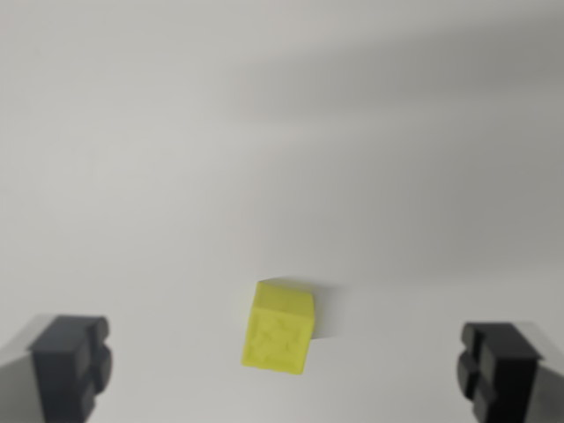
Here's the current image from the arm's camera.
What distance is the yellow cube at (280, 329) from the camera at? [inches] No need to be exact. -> 15 inches, roughly.
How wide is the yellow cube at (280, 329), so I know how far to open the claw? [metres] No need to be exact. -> Around 0.06 metres across.
